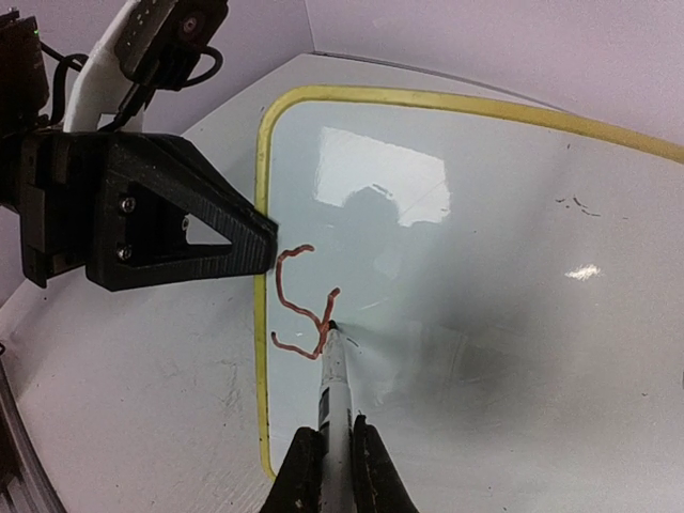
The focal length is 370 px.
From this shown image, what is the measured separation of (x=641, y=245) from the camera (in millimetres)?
91

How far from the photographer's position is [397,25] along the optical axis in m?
0.53

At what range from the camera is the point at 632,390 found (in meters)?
0.10

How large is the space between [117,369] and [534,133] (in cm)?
35.1

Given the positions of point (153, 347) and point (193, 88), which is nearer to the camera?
point (153, 347)

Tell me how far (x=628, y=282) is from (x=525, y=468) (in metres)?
0.10

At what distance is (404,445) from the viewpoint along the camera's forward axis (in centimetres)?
15.4

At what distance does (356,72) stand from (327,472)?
23.28 inches

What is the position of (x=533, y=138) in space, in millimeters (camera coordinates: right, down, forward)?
(61, -36, 97)

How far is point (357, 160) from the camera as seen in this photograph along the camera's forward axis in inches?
4.83

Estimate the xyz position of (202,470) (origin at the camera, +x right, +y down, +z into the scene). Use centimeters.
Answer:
(-9.6, 15.4, 22.5)

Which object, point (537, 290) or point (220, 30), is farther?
point (220, 30)

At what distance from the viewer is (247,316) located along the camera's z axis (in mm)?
301

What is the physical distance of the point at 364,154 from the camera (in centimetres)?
12.1

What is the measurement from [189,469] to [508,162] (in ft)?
0.90

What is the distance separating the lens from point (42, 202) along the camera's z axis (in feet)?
0.36

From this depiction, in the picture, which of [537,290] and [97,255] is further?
[97,255]
